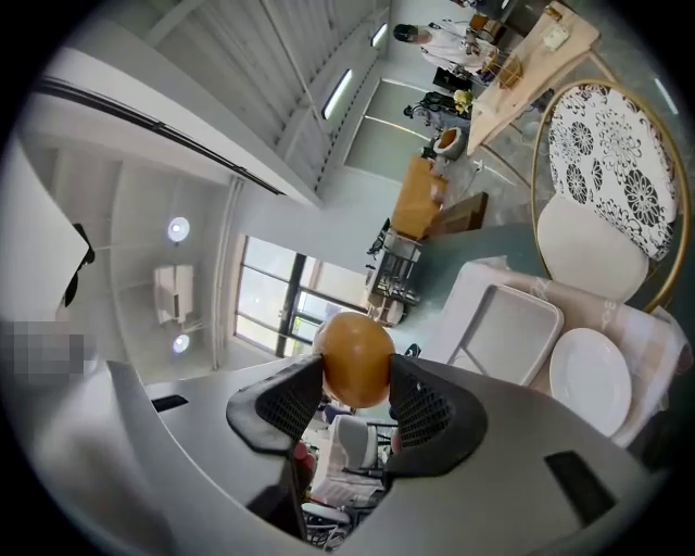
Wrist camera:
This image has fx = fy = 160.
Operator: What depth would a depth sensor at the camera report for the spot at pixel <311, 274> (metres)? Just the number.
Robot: 4.05
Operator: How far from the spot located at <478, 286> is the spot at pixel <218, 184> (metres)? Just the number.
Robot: 4.93
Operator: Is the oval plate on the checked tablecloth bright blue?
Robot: No, the oval plate is white.
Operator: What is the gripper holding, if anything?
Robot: A round, orange-brown object
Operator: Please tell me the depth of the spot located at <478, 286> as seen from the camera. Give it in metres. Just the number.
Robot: 0.41
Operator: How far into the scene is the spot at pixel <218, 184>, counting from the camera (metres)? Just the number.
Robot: 2.96
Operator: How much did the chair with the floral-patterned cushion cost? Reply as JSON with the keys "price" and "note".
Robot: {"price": null, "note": "The photo can't show what the chair cost."}
